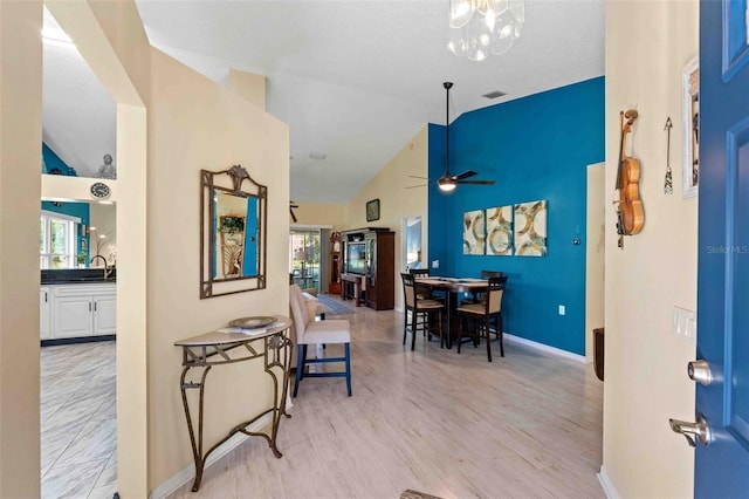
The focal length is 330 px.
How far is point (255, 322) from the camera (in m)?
2.113
